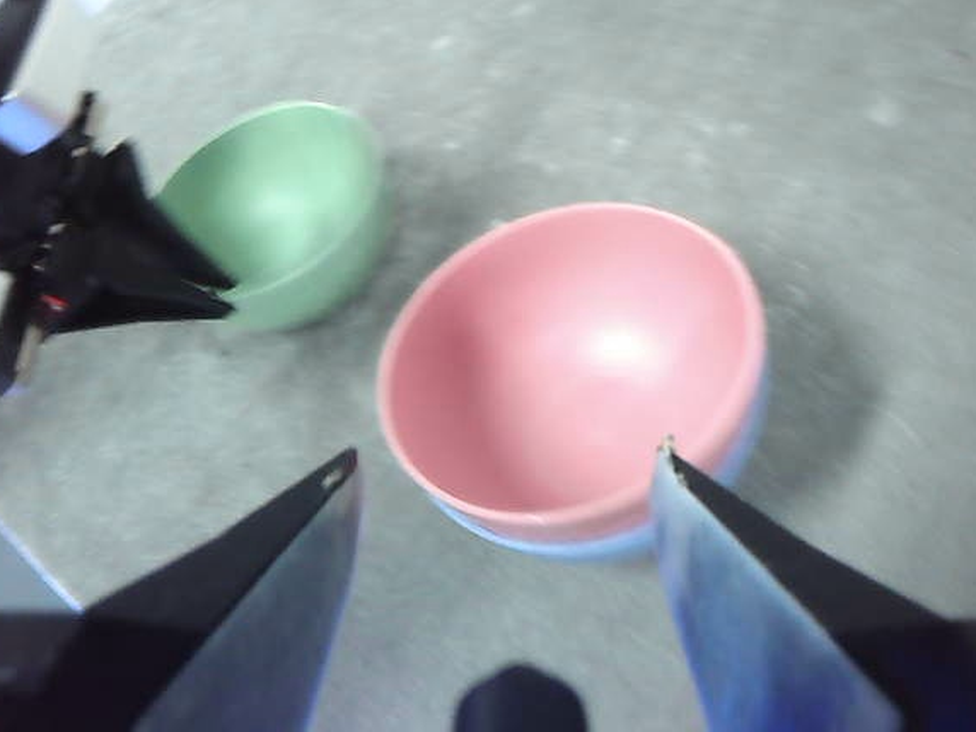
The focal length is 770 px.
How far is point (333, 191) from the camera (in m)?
0.504
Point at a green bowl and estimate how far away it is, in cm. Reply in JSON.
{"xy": [282, 212], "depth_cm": 51.2}
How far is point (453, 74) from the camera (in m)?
0.559
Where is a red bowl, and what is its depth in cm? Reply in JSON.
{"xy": [580, 357], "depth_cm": 37.0}
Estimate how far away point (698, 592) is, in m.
0.108
